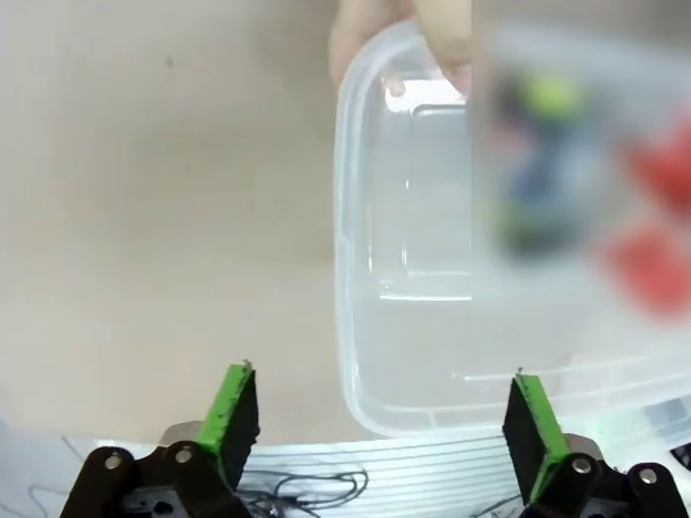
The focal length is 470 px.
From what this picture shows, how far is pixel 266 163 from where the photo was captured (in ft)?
1.218

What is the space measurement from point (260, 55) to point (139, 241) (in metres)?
0.192

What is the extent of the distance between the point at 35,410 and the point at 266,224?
15.69 inches

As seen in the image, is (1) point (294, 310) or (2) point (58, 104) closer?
(2) point (58, 104)

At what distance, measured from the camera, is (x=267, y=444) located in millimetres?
527

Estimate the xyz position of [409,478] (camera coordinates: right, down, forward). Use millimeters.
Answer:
(121, 422, 824)

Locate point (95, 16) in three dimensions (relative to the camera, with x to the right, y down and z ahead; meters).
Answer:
(-0.198, -0.192, 0.296)

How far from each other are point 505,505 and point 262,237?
2.936ft

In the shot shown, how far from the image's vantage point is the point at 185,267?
40.7cm

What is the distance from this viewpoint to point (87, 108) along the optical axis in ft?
1.082

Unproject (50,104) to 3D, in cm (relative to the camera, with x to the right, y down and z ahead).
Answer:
(-24.8, -13.0, 32.3)

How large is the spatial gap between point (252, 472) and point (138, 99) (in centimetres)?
65.3

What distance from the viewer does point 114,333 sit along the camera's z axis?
43.1 centimetres

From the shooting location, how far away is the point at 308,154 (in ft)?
1.215

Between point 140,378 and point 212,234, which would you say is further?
point 140,378

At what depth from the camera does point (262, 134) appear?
1.179ft

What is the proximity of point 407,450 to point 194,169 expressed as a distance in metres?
0.633

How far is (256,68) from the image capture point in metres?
0.335

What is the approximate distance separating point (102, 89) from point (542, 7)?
1.201ft

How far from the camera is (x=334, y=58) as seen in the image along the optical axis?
0.326 metres

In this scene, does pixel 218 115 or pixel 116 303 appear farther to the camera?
pixel 116 303
